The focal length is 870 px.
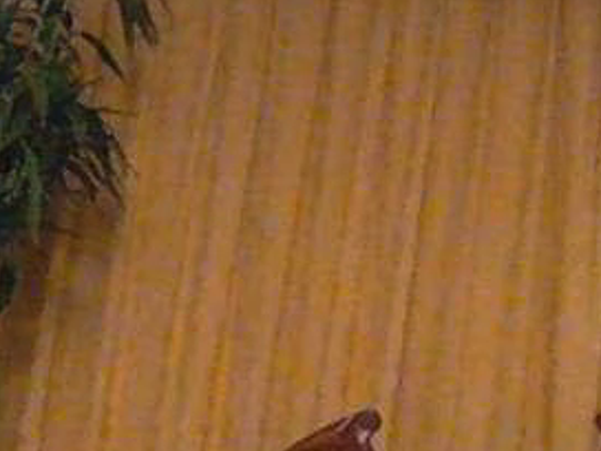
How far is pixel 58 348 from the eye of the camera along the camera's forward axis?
2.671 m

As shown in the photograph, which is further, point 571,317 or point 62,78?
point 571,317

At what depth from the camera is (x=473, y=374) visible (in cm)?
256.1

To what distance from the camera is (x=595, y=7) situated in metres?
2.694

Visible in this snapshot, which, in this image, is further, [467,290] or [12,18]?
[467,290]

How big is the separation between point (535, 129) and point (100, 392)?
1545 millimetres

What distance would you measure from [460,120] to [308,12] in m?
0.590

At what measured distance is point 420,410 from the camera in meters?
2.560

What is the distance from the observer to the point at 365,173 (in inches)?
105.35

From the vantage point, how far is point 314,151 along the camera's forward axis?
2.702m

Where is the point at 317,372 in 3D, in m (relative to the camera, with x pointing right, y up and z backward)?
(0.049, -0.443, -2.605)

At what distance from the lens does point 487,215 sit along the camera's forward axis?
103.26 inches

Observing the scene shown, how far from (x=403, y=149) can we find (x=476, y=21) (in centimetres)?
46.0

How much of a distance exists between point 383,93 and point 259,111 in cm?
38.6

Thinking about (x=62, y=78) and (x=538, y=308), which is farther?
(x=538, y=308)

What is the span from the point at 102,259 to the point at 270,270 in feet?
1.735

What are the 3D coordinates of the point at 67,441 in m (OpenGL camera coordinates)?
(-0.716, -0.662, -2.626)

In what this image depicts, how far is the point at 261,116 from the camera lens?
273.7cm

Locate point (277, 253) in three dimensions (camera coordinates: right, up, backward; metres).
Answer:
(-0.072, -0.086, -2.667)

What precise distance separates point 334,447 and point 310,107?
44.33 inches

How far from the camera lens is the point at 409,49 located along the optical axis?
2728 millimetres
